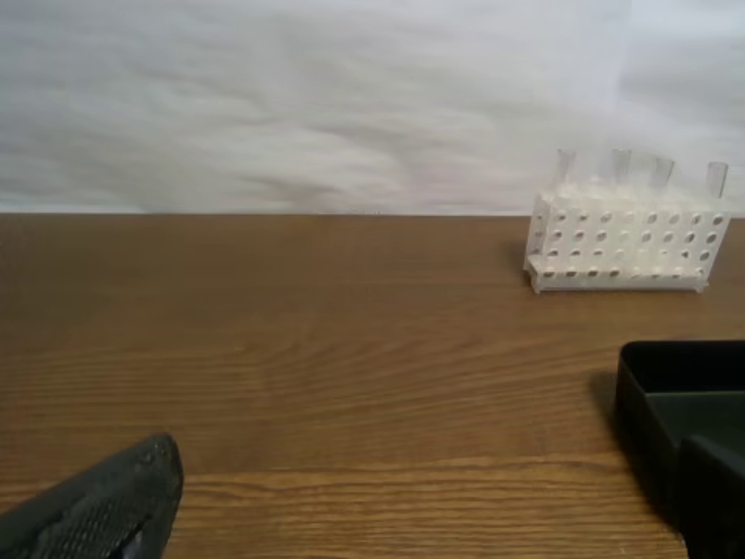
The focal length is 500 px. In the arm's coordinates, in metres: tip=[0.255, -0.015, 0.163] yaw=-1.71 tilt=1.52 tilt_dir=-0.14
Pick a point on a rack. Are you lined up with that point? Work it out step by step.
Rack: at (626, 241)
Spot straight below the gripper: below the image
Offset right in the image ≈ 0.181 m
Offset up in the image ≈ 0.362 m
Image right, in the arm's axes = (cos(yaw), sin(yaw)) = (cos(-1.71), sin(-1.71)) = (-0.139, -0.990)
Image up, in the arm's axes = (-sin(yaw), cos(yaw)) = (0.990, -0.139)
Move = offset right × image right + offset up × image up = 0.181 × (-0.139, -0.990) + 0.362 × (0.990, -0.139) = (0.333, -0.230) m
Target = tip + move = (0.255, -0.015) + (0.333, -0.230) = (0.588, -0.245) m
Length of the move = √(0.333² + (-0.230)²) = 0.405 m
Lined up (within 0.02 m)? 0.405 ≥ 0.02, so no
